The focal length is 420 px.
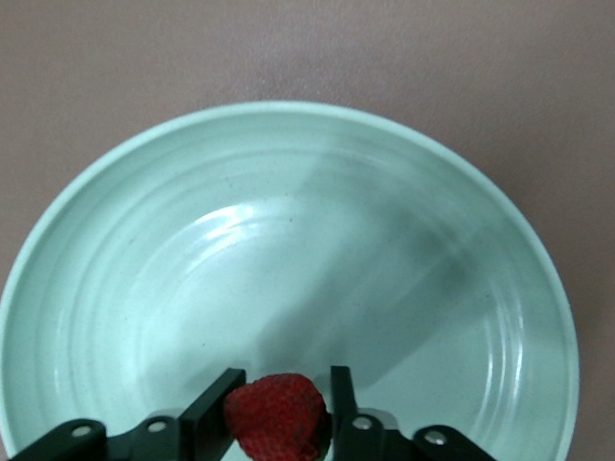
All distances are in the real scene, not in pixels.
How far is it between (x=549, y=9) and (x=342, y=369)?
14.7 centimetres

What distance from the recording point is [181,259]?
15.3 cm

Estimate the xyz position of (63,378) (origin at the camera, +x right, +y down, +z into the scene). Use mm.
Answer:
(-89, 54, 152)

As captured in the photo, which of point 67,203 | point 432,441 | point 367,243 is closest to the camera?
point 432,441

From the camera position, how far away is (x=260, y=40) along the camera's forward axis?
0.147 m

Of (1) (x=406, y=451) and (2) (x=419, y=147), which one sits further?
(2) (x=419, y=147)

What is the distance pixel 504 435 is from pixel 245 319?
0.344ft

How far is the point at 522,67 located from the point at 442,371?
0.113m

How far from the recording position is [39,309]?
141 mm

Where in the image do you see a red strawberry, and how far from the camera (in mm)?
[275,421], 124 mm

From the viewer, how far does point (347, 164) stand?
14.1cm

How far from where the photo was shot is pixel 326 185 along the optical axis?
14.6 centimetres

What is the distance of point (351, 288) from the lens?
0.154 metres

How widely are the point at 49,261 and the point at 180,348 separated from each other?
2.16 inches

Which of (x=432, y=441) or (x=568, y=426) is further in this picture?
(x=568, y=426)

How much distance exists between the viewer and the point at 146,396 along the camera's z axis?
161 millimetres

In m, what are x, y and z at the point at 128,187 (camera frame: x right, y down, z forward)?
(-0.059, -0.014, 0.139)

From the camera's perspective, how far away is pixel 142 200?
0.143 m
